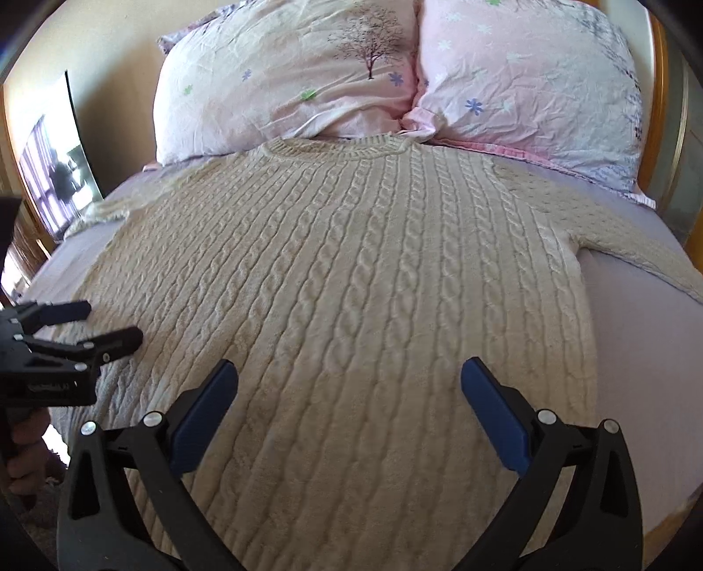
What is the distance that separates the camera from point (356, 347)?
0.424 ft

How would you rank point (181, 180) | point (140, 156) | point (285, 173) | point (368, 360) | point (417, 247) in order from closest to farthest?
point (368, 360) → point (417, 247) → point (285, 173) → point (181, 180) → point (140, 156)

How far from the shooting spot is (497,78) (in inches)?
9.36

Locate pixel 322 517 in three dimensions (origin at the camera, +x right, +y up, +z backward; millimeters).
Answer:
(-11, -88, -75)

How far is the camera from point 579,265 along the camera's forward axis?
149 mm

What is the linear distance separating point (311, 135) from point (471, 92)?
0.794 feet

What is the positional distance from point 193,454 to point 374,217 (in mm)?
193

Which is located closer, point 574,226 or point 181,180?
point 574,226

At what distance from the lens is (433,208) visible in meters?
0.211

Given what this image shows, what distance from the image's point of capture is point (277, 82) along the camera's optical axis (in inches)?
12.08

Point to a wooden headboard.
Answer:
[659,110]

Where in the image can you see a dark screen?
(52, 175)

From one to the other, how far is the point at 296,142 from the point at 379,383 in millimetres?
353

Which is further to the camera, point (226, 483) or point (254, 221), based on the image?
point (254, 221)

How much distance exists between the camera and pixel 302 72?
0.978 feet

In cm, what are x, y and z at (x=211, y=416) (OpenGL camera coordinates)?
(-5.0, -4.6, -8.0)

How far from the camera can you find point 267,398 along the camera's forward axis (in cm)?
11.2

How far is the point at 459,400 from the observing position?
105 millimetres

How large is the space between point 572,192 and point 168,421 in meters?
0.436
